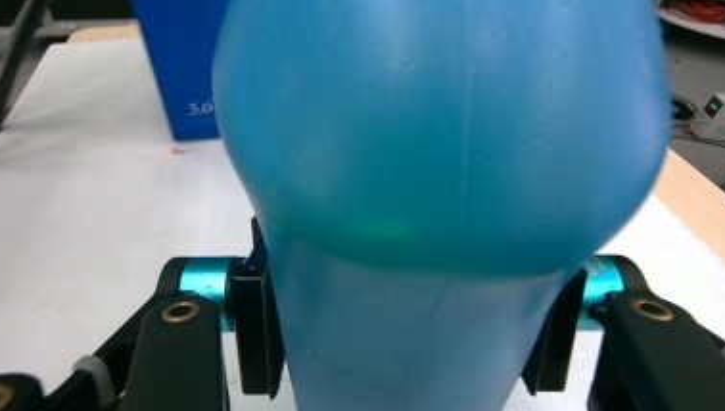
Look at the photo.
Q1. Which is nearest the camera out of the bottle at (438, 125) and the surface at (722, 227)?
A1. bottle at (438, 125)

